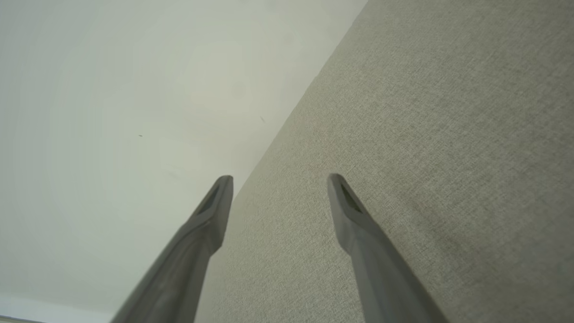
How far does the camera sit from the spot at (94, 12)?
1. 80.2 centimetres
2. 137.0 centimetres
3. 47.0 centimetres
3. 47.0 centimetres
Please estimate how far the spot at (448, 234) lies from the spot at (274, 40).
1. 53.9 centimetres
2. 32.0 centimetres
1. 53.9 centimetres
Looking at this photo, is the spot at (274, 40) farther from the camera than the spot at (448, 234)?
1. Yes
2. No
1. Yes
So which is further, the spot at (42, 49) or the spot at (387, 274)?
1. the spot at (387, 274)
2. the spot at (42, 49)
2. the spot at (42, 49)
